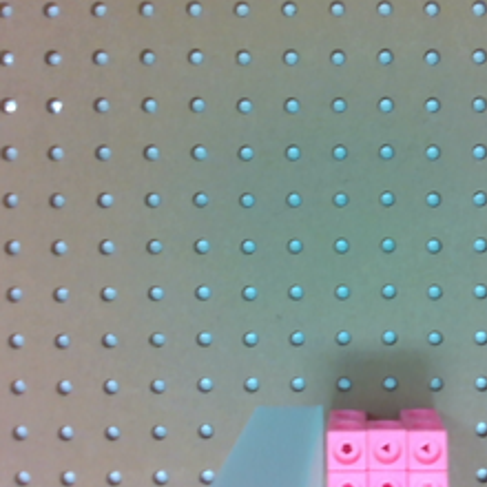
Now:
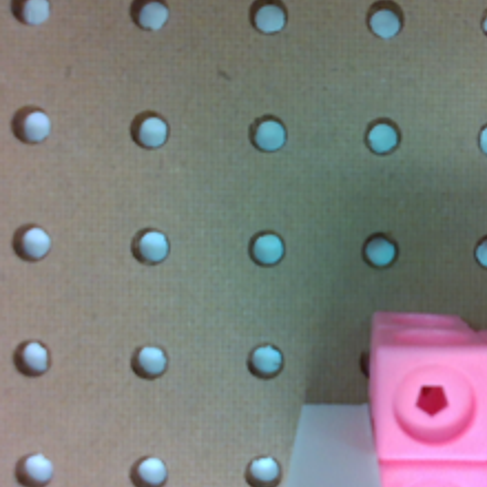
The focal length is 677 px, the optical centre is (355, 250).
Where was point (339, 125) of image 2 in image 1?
[325, 334]
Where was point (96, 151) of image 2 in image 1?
[229, 348]
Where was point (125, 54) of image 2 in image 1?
[240, 310]
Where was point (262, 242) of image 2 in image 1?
[295, 381]
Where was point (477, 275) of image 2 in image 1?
[384, 392]
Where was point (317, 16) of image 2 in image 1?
[315, 292]
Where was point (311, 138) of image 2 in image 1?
[314, 340]
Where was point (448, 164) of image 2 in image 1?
[370, 348]
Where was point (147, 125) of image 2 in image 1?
[248, 335]
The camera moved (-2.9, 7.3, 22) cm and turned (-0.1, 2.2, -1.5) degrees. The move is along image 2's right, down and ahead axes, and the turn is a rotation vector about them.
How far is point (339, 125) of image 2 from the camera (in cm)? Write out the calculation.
Same point in image 1: (325, 334)
Lens distortion: small
Without the rotation = (325, 334) rotated by (0.1, -2.2, 1.5) degrees = (297, 332)
Disparity in y = 332 - 125 = 207 px
Pixels from centre = 332 - 250 = 82 px
Depth = (focal length * move down - pixels from centre * move ahead) / disparity = (677 * 7.3 - 82 * 22) / 207 = (4942.1 - 1804) / 207 = 3138.1 / 207 = 15.2 cm
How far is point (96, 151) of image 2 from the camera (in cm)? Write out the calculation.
Same point in image 1: (229, 348)
Lens distortion: small
Without the rotation = (229, 348) rotated by (0.1, -2.2, 1.5) degrees = (199, 344)
Disparity in y = 344 - 151 = 193 px
Pixels from centre = 344 - 250 = 94 px
Depth = (focal length * move down - pixels from centre * move ahead) / disparity = (677 * 7.3 - 94 * 22) / 193 = (4942.1 - 2068) / 193 = 2874.1 / 193 = 14.9 cm
